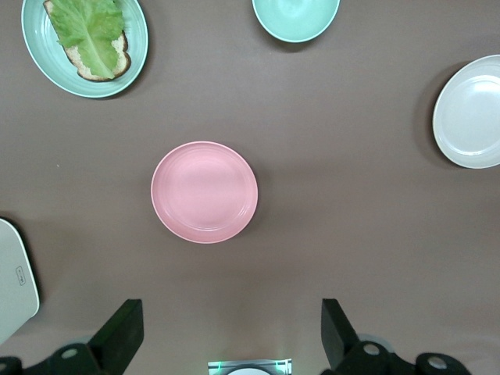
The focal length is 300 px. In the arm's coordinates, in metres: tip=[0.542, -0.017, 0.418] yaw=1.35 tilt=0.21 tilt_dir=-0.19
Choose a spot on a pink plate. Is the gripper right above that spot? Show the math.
Pink plate: at (204, 185)
Going straight down, the gripper lands at: (244, 160)
Offset right in the picture: about -0.079 m
Offset up in the picture: about -0.053 m
Picture right, in the arm's axes = (cos(yaw), sin(yaw)) = (cos(1.35), sin(1.35)) = (0.219, 0.976)
Picture up, in the arm's axes = (-sin(yaw), cos(yaw)) = (-0.976, 0.219)
Move = offset right * picture right + offset up * picture up = -0.079 * (0.219, 0.976) + (-0.053) * (-0.976, 0.219) = (0.034, -0.089) m
Target = tip + move = (0.542, -0.017) + (0.034, -0.089) = (0.576, -0.106) m
Length of the move = sqrt(0.034^2 + (-0.089)^2) = 0.095 m
Lined up (within 0.02 m)? 0.095 >= 0.02, so no
